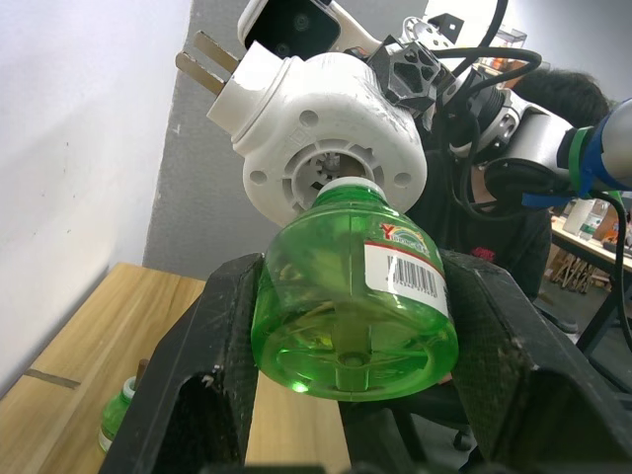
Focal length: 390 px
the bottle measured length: 2 inches.
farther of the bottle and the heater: The heater.
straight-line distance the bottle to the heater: 3 inches.
